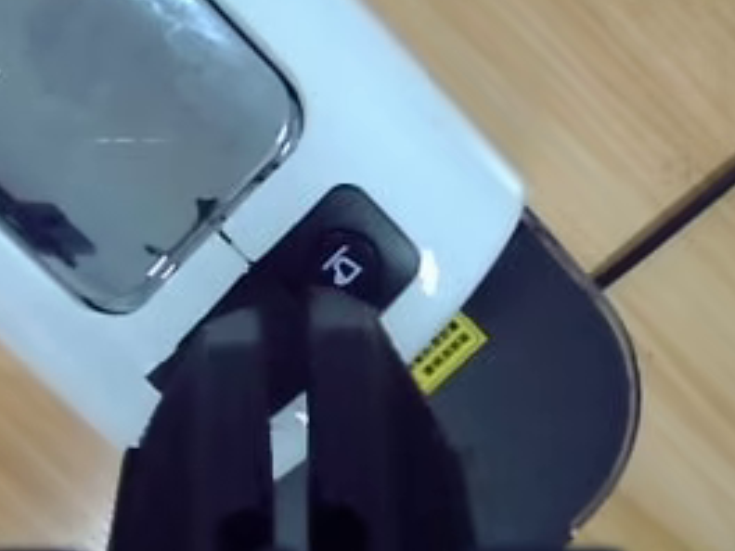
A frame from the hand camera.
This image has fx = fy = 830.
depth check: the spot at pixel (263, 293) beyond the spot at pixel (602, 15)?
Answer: no
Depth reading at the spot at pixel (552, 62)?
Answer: about 14.4 inches
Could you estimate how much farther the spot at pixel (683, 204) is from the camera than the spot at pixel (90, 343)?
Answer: about 9.3 inches
